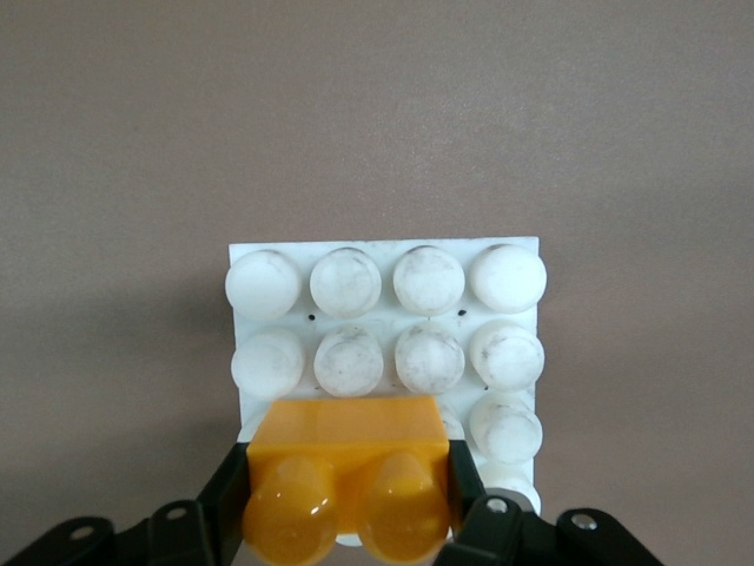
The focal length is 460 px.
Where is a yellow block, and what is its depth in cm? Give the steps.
Location: (342, 466)
Edge pixels: (251, 483), (445, 479)
Size in the image = sqrt((445 - 251)^2 + (483 - 479)^2) = 194 px
Real size: about 6.0 cm
Depth = focal length * real size / size in the image = 460 * 6.0 / 194 = 14.2 cm
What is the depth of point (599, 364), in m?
0.201
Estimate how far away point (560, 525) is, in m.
0.108
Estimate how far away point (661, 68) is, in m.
0.186
